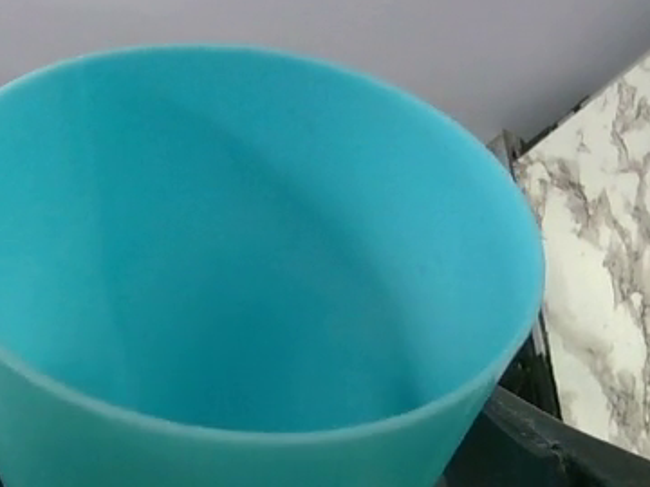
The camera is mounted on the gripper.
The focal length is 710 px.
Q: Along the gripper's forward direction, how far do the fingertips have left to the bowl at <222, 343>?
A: 1 cm
